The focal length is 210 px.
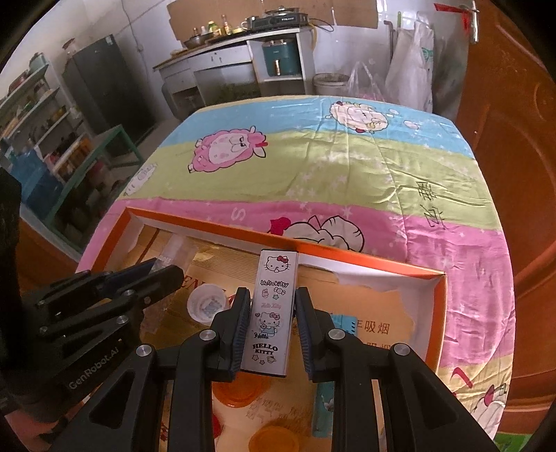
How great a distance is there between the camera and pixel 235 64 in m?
1.225

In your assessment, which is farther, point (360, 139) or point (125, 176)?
point (125, 176)

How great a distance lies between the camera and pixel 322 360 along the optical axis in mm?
69

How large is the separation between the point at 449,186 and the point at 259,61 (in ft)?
4.889

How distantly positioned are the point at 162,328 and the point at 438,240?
246 millimetres

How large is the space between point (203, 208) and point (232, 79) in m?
1.799

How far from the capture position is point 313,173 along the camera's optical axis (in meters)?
0.211

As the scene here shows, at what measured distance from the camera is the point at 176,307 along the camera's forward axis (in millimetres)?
156

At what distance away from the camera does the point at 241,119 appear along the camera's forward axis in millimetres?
318

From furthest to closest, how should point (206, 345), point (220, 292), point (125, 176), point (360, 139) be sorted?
1. point (125, 176)
2. point (360, 139)
3. point (220, 292)
4. point (206, 345)

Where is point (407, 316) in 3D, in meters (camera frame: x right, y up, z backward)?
(0.090, -0.053, -0.119)

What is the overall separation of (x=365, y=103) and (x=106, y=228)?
1.483ft

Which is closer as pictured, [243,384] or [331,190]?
[243,384]

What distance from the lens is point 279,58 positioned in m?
1.063

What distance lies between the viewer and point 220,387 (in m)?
0.107

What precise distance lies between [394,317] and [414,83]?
1.157 meters

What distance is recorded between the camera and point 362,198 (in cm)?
18.5

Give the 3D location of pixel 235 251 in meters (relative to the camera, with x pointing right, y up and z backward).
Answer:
(-0.032, -0.011, -0.176)

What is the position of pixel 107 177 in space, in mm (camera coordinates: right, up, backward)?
(-1487, 539, -1431)

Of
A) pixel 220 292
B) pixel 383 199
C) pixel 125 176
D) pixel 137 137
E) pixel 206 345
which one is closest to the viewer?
pixel 206 345

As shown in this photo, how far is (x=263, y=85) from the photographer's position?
124.7 centimetres

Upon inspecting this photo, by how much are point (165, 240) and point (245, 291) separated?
0.434ft

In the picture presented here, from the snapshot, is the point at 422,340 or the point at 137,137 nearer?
the point at 422,340
